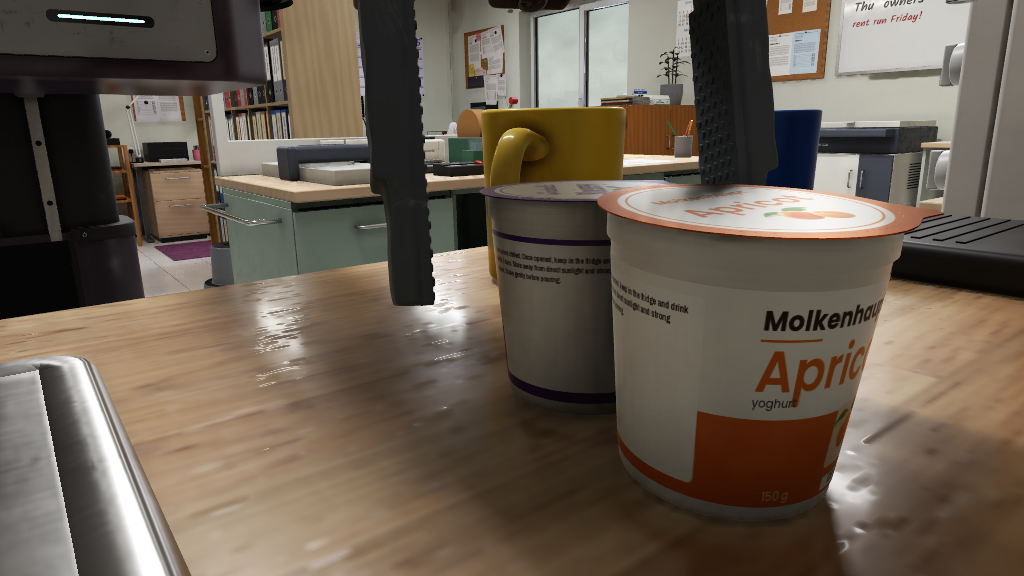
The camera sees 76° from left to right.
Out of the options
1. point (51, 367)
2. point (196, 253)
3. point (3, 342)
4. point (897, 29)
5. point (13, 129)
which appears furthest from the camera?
point (196, 253)

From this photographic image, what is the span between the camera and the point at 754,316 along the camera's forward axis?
0.127 meters

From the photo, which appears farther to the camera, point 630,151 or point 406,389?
point 630,151

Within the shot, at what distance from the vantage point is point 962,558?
0.133 m

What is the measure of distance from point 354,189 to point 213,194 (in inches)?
150.66

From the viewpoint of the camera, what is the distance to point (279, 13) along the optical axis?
129.65 inches

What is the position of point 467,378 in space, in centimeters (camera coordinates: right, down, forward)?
(-1.6, 3.2, 23.3)

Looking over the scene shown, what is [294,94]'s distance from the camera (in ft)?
11.037

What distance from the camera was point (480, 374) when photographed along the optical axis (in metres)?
0.237

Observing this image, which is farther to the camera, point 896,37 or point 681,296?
point 896,37

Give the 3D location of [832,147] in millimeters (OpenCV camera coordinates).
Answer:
(1997, -876, 4066)

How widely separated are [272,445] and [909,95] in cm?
506.1

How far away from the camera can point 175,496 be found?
0.528 feet

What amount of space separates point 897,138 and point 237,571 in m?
4.388

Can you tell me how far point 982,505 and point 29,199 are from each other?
80.0cm

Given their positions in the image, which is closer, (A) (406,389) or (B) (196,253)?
(A) (406,389)

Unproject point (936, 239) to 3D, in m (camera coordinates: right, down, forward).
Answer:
(0.232, -0.027, 0.357)

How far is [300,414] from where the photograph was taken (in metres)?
0.206

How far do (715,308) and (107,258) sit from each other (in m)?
0.755

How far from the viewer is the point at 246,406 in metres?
0.213

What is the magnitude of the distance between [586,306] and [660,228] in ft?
0.197

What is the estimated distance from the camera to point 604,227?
0.590 ft

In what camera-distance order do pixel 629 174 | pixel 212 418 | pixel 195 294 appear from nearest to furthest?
pixel 212 418 < pixel 195 294 < pixel 629 174
